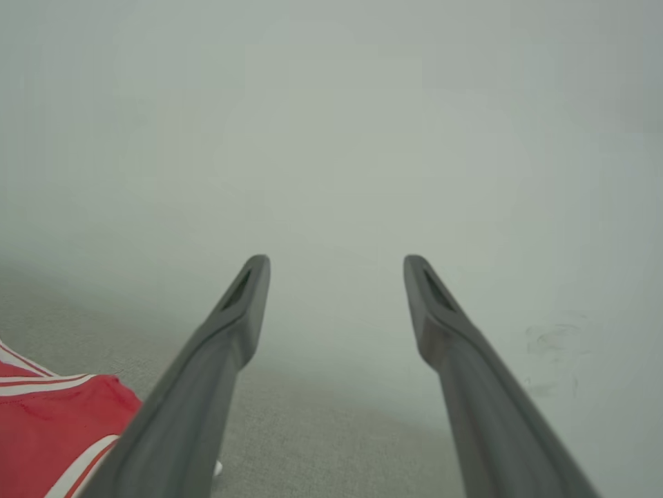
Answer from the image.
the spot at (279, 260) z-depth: 0.570m
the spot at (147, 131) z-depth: 0.558m
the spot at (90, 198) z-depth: 0.595m
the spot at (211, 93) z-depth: 0.533m
